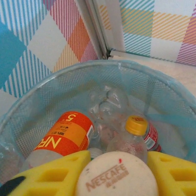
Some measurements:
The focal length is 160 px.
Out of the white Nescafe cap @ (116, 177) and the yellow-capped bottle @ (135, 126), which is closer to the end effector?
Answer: white Nescafe cap
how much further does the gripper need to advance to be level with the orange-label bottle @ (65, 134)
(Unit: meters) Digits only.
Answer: 0.089
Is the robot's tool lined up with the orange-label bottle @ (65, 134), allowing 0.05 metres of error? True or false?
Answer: false
